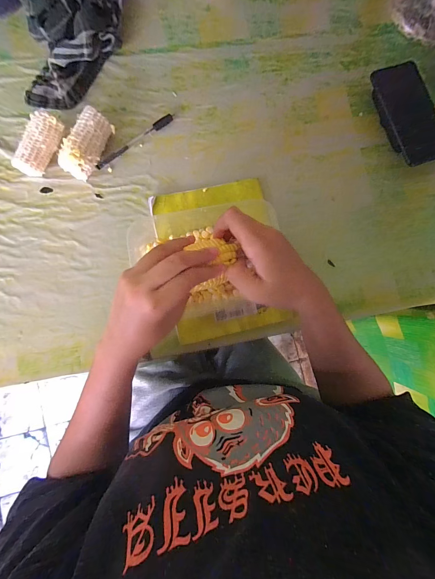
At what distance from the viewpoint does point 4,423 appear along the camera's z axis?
105.9 cm

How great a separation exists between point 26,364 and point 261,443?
0.311 meters

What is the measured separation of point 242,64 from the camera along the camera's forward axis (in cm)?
42.7

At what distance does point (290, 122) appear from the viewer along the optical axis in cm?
42.4

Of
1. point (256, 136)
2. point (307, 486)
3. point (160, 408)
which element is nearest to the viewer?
point (307, 486)

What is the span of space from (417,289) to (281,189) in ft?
0.827

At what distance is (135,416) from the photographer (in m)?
0.479

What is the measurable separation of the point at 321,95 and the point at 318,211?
0.625ft

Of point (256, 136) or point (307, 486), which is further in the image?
point (256, 136)

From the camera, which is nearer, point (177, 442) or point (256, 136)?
point (177, 442)

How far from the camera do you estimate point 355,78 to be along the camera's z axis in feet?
1.435

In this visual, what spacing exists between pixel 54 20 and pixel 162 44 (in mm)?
142

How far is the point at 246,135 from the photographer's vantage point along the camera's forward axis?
0.417 m

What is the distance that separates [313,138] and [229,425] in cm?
42.1

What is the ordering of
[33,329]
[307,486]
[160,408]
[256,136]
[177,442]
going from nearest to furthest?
1. [307,486]
2. [177,442]
3. [33,329]
4. [256,136]
5. [160,408]

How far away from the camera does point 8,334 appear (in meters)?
0.360

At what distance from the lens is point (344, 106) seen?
432mm

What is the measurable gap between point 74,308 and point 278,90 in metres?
0.445

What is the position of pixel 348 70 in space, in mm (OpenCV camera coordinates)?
(209, -348, 439)

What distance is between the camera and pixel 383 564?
0.285m

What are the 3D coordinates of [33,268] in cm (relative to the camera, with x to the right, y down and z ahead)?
(-24.5, -2.8, 37.0)

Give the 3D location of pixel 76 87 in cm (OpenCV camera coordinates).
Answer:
(-19.7, -28.2, 39.0)

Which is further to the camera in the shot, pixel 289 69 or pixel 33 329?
pixel 289 69
